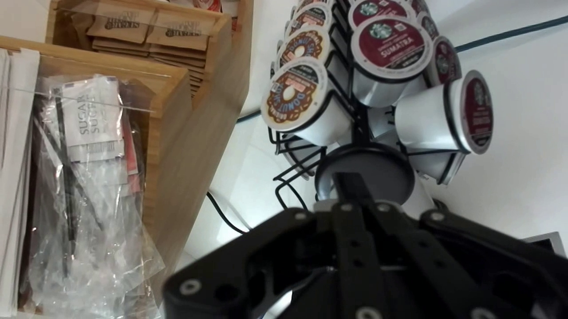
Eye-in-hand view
Estimate the coffee pod at pixel (296, 113)'s real width, not how big it looks in the image. (Unit: centimeters) Round it. Return JSON.
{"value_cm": 4}
What's the range from the camera to the coffee pod at pixel (296, 113)? (Unit: centimeters) Round it. Return JSON.
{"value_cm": 20}
